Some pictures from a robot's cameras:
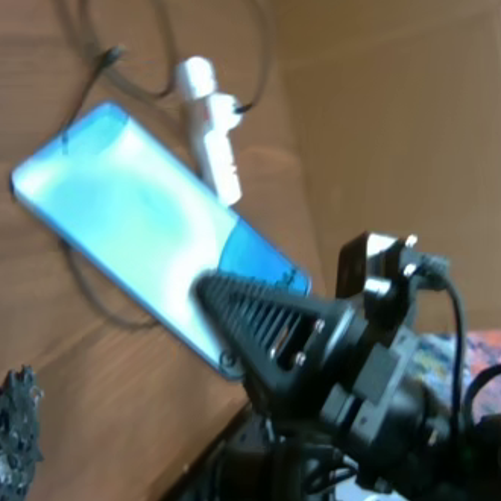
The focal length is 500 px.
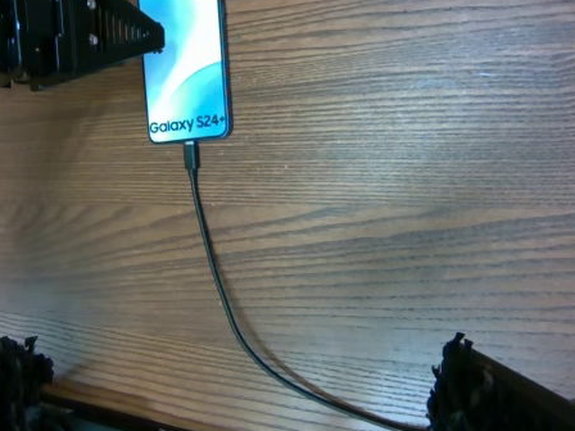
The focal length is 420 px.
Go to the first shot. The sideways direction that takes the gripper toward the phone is left.
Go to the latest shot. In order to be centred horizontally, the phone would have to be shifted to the right.
